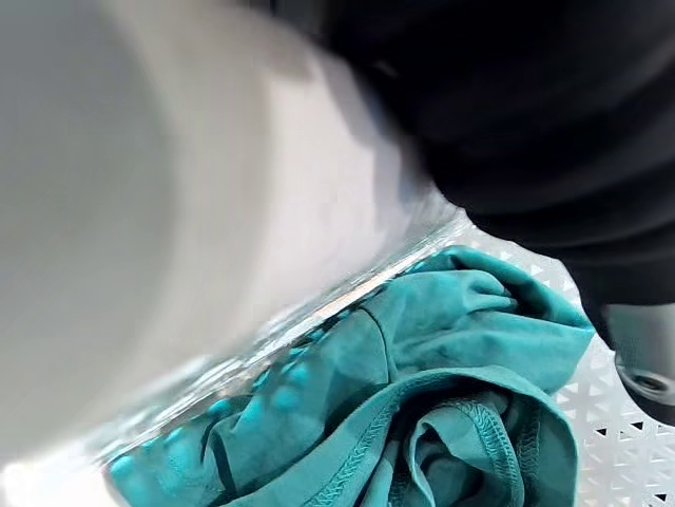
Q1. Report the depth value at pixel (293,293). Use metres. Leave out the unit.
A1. 0.072

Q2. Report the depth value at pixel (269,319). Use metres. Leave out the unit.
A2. 0.075

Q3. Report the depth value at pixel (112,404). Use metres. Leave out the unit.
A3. 0.067

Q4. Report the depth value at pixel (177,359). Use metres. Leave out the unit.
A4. 0.064

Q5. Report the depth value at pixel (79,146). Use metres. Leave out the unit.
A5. 0.036

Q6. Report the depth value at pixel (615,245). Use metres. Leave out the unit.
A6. 0.065

